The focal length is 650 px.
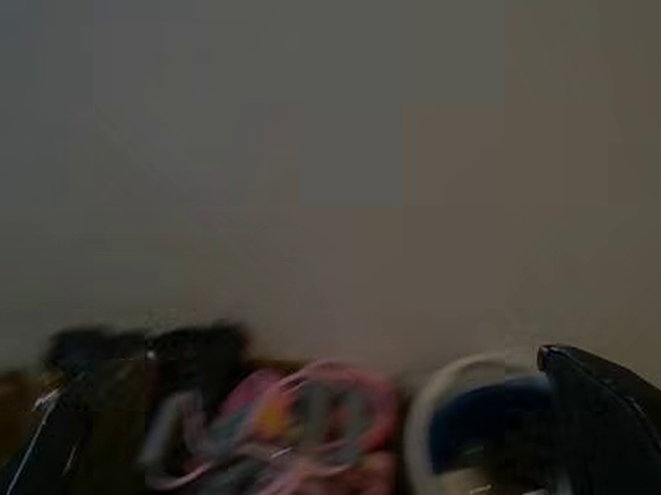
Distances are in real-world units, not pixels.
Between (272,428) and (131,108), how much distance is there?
17.32 inches

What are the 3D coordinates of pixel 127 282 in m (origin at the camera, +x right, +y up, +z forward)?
(-0.298, -0.050, 0.943)

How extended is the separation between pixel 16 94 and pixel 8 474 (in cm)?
88.6

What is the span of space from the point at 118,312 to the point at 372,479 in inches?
18.16

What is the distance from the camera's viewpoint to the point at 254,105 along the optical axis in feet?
2.71

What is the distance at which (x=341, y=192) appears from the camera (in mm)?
847

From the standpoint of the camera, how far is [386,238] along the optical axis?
2.832 ft

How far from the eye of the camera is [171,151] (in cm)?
84.7

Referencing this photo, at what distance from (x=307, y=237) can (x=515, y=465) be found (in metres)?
0.41

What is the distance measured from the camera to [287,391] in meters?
0.81

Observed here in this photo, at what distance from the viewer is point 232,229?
34.68 inches

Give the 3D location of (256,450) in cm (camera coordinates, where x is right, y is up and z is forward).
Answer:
(-8.8, -23.7, 75.2)

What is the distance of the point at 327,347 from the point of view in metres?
0.95

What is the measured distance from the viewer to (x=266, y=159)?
2.761ft

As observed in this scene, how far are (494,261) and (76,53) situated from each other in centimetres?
59.6

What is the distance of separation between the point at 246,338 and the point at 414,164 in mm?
350

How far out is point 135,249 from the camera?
35.98 inches

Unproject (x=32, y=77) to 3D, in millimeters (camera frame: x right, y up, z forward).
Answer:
(-385, 219, 835)
